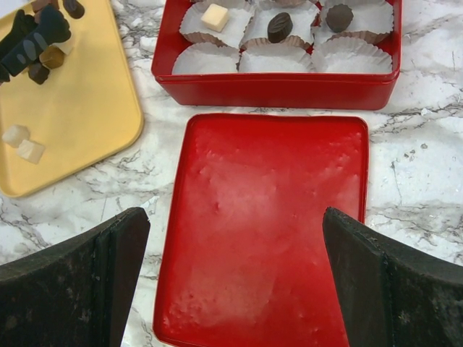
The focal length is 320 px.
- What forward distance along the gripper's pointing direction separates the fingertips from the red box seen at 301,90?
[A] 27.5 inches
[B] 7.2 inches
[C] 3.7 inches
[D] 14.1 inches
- B
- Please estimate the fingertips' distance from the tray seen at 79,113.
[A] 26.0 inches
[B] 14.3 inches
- B
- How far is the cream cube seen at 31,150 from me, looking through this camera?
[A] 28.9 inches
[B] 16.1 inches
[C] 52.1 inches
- B
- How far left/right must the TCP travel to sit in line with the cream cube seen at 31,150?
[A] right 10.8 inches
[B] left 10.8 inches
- B
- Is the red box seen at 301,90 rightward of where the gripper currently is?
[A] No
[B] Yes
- B
